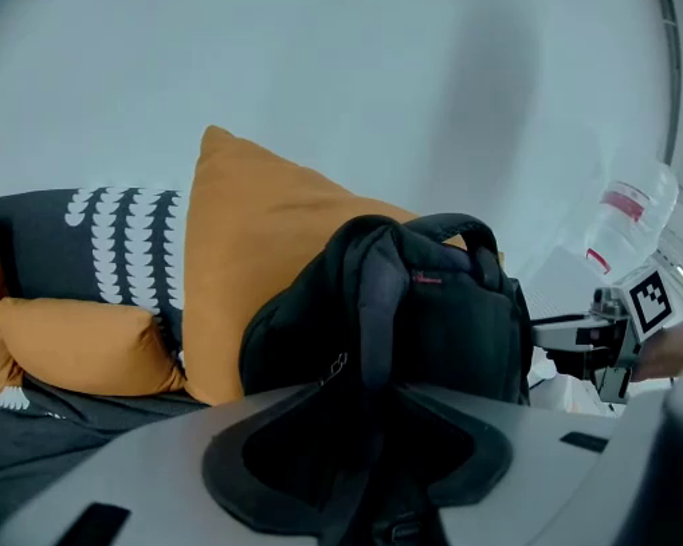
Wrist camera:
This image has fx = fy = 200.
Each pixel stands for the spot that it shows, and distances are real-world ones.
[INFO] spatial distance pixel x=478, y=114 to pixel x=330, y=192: 35.9 cm
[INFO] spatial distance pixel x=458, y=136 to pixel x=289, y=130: 31.0 cm
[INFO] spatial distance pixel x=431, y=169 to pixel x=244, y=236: 35.9 cm
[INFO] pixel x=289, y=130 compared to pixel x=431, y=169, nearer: pixel x=289, y=130
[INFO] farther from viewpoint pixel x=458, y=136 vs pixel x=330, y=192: pixel x=458, y=136
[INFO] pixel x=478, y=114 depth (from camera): 29.0 cm
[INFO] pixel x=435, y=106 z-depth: 27.7 cm
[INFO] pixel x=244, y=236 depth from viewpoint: 19.1 cm
